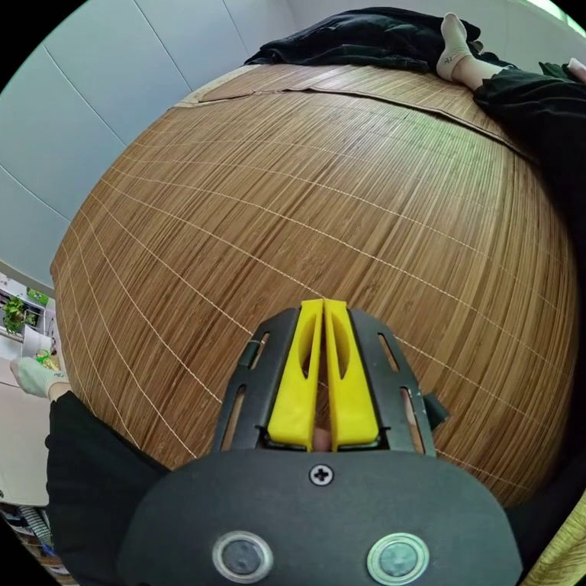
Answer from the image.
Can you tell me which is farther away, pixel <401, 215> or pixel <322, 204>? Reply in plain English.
I think pixel <322, 204>.

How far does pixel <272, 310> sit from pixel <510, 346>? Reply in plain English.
Just about 370mm.

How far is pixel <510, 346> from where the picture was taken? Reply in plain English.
Close to 203mm.

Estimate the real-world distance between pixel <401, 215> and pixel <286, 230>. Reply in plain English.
Somewhere around 195mm.

